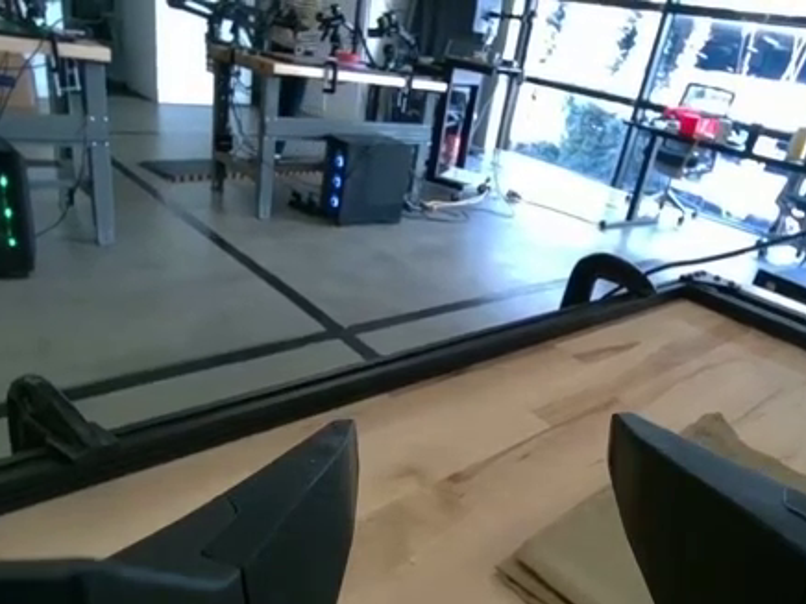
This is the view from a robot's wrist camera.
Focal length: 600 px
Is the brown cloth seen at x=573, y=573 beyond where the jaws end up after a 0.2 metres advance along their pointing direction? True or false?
false
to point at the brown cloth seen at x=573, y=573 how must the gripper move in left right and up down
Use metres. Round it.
Shift it 0.06 metres to the right and 0.16 metres down.
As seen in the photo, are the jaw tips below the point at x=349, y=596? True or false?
False.
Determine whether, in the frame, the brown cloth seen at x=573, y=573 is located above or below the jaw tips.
In the frame, the brown cloth seen at x=573, y=573 is below the jaw tips.
